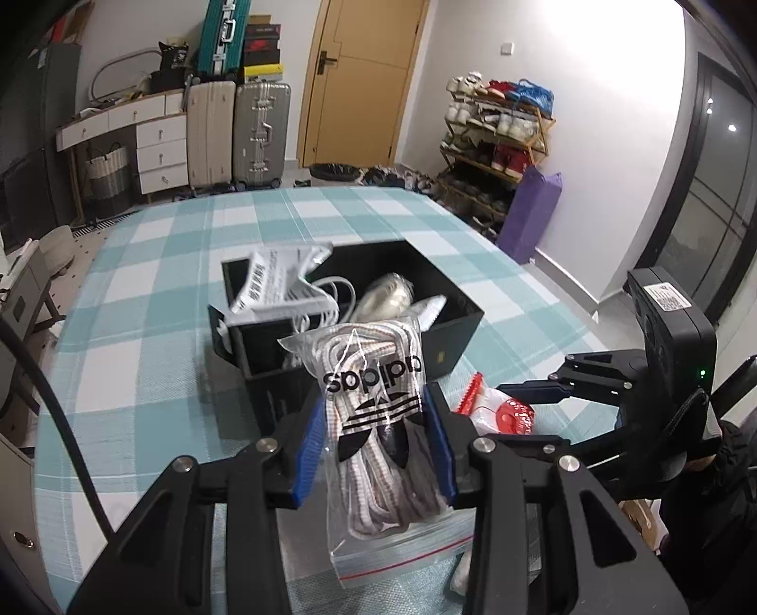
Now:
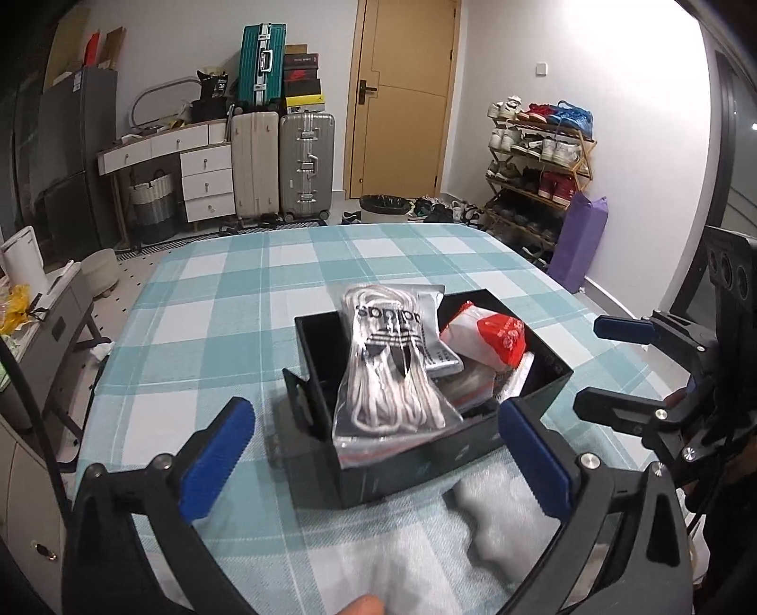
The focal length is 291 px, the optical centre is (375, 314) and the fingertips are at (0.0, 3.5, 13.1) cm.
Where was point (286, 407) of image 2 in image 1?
[211, 342]
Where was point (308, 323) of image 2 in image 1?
[232, 268]
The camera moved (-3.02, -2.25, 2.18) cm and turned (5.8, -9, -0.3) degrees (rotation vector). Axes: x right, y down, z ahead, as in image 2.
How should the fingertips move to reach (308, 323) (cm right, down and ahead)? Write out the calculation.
Match in image 1: (232, 268)
Lens distortion: too large to triangulate
Depth ~ 20.9 cm
Right of the camera = (x - centre x) * depth / focal length = (308 - 375) * 20.9 / 291 = -4.8 cm
Down from the camera = (y - centre y) * depth / focal length = (323 - 314) * 20.9 / 291 = 0.6 cm
From the fingertips = (right, down, depth) - fingertips = (-4.8, 0.6, 20.9) - (0.0, 3.5, 13.1) = (-4.8, -2.9, 7.8) cm
Would closing now pinch that exact spot? no
